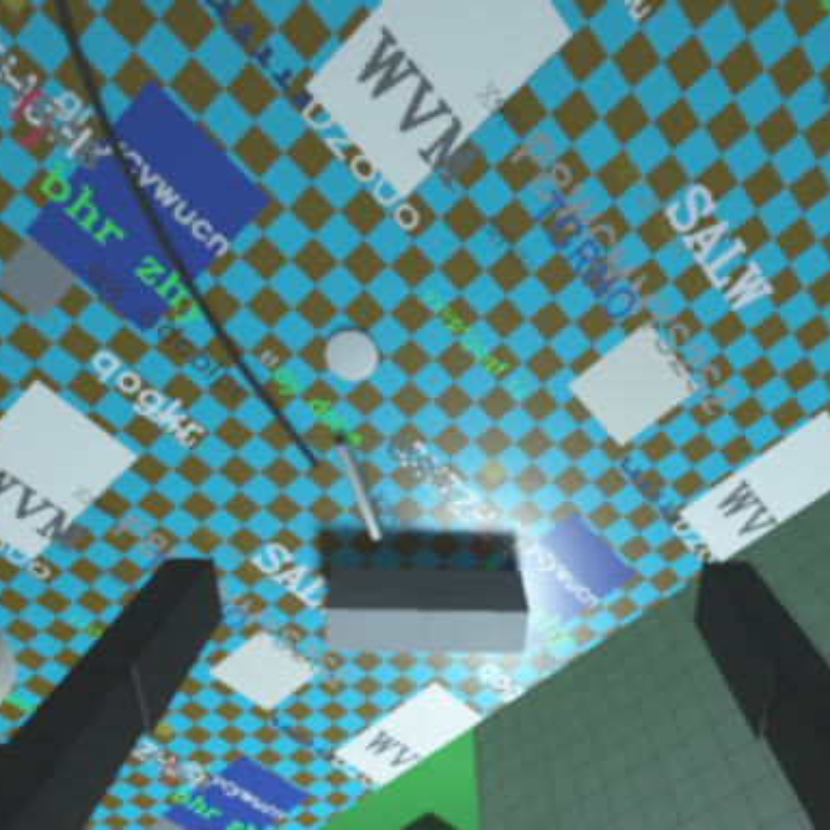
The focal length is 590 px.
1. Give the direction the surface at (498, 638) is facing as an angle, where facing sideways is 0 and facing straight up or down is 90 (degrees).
90°
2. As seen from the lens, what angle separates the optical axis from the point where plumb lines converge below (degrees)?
24°
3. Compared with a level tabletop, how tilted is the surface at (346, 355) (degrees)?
0°
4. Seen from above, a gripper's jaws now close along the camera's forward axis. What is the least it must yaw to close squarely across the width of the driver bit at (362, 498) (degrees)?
73°
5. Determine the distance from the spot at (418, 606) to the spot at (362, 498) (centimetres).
5.5 centimeters
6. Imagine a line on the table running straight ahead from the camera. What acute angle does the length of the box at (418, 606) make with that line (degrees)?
88°
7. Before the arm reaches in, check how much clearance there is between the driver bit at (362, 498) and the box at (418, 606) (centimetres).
2.0 centimeters
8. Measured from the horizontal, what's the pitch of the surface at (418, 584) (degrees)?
90°
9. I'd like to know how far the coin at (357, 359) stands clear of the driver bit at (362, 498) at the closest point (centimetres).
2.8 centimeters
